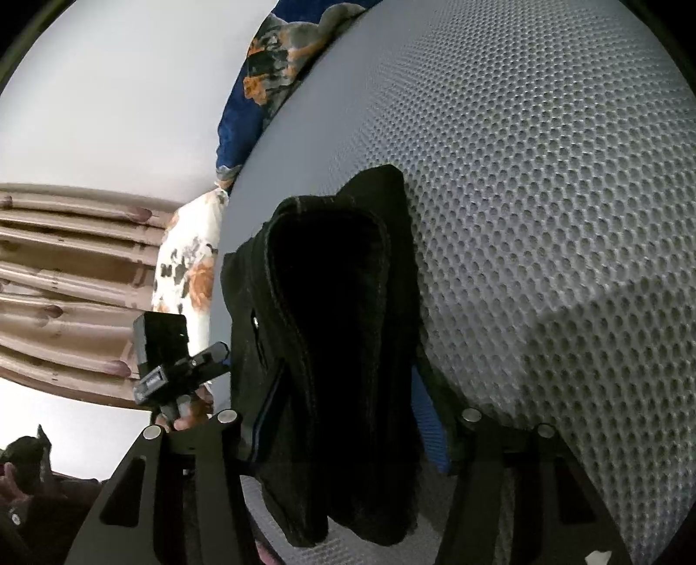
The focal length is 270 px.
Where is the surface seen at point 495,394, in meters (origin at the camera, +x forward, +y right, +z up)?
(0.087, 0.057, -0.039)

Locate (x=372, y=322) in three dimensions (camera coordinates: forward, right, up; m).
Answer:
(0.107, 0.010, -0.011)

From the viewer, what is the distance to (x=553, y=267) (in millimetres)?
74

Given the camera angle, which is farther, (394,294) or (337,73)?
(337,73)

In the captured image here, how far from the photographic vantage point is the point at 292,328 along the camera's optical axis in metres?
0.10

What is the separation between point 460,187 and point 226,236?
629mm

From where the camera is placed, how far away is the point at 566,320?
6.8cm

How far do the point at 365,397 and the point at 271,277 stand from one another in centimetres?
6.0

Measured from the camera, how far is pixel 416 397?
0.10 m

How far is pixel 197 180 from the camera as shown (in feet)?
2.78

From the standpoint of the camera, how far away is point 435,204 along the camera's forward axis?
0.402 feet

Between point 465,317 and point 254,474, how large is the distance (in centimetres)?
9.7

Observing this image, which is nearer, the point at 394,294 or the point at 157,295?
the point at 394,294

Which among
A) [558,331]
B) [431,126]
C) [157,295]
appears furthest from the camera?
[157,295]

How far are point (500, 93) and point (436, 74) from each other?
0.06 metres

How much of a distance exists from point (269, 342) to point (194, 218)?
0.86 metres

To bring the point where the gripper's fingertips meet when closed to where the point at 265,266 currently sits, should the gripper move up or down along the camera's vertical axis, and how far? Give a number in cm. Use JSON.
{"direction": "up", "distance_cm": 4.7}

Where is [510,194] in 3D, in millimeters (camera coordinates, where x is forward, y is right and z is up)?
(90, 68, 41)

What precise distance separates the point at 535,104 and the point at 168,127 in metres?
0.87

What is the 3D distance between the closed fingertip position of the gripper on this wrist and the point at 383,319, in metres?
0.04

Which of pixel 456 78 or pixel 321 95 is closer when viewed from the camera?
pixel 456 78

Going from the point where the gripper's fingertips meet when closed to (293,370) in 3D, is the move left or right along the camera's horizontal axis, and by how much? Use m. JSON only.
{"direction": "left", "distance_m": 0.022}

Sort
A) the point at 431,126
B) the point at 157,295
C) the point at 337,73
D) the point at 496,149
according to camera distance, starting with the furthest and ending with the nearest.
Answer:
the point at 157,295, the point at 337,73, the point at 431,126, the point at 496,149

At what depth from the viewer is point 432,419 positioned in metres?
0.08

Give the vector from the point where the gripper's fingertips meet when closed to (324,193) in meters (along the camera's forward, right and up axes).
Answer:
(0.091, -0.020, 0.124)

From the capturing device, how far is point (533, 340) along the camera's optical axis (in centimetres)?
7.8

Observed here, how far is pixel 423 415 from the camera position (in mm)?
86
